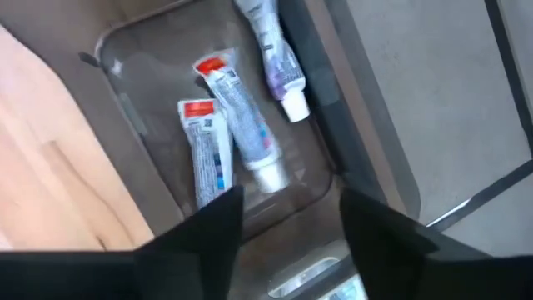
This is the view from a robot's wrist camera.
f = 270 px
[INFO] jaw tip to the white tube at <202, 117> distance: 9.6 centimetres
